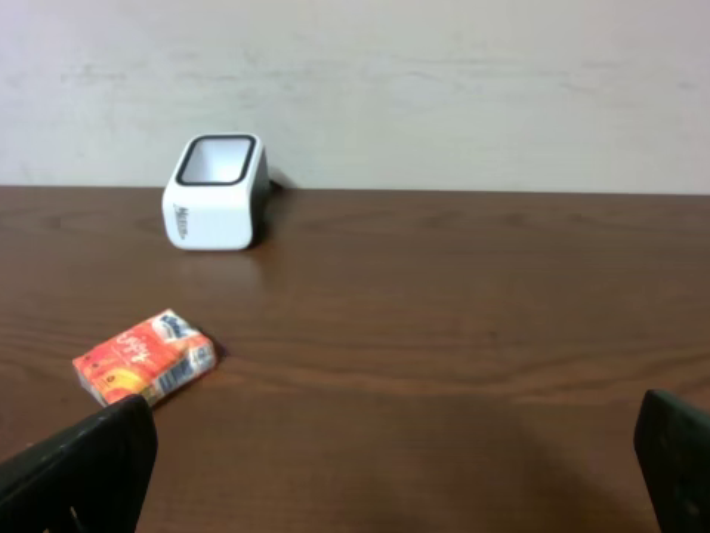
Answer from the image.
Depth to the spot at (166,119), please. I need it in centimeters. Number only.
59.6
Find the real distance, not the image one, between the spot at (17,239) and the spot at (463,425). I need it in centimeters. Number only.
52.2
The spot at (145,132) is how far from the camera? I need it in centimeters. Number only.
61.0
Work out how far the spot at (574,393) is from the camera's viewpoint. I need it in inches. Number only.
12.1
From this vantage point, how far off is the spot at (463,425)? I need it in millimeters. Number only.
294
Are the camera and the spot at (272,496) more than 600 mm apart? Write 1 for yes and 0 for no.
0
